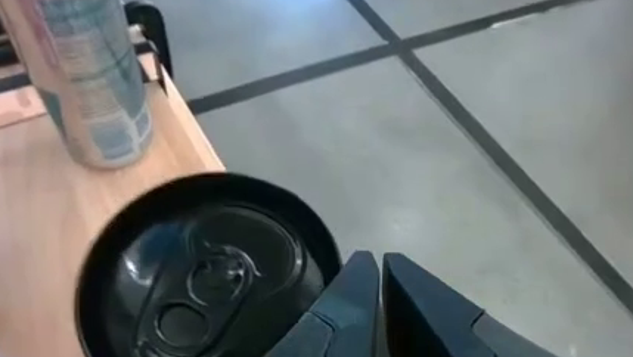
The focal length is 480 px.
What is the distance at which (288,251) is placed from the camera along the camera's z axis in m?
0.108

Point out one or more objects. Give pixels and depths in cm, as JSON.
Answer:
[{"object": "black-topped can", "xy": [205, 281], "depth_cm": 10.4}]

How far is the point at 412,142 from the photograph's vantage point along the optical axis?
169.6 centimetres

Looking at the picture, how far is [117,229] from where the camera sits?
106 mm

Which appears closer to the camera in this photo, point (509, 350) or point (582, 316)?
point (509, 350)

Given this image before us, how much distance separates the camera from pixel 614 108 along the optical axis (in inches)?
74.41

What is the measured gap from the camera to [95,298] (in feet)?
0.327

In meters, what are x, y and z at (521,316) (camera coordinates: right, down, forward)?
(0.593, 0.398, 1.335)

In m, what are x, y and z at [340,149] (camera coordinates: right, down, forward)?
(0.084, -0.097, 1.649)

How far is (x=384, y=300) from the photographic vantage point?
95 millimetres

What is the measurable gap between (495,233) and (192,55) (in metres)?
1.281

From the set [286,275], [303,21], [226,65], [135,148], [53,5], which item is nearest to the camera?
[286,275]

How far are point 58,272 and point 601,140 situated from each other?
1.960m

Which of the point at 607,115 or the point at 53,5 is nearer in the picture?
the point at 53,5

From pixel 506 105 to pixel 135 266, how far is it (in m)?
1.939

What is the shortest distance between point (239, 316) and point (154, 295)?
0.74 inches

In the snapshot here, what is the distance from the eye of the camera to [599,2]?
2357mm

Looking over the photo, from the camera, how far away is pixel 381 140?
1689 millimetres
